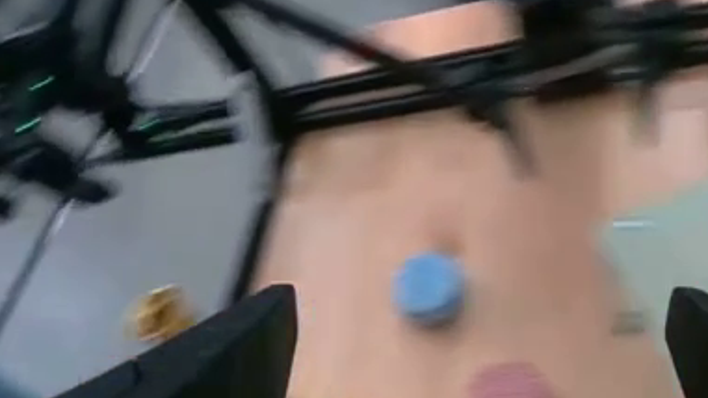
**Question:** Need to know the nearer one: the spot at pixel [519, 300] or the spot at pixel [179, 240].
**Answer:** spot at pixel [519, 300]

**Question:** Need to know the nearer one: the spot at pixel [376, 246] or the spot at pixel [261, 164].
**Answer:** spot at pixel [376, 246]

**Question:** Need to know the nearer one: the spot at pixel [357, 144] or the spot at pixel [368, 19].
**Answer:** spot at pixel [357, 144]

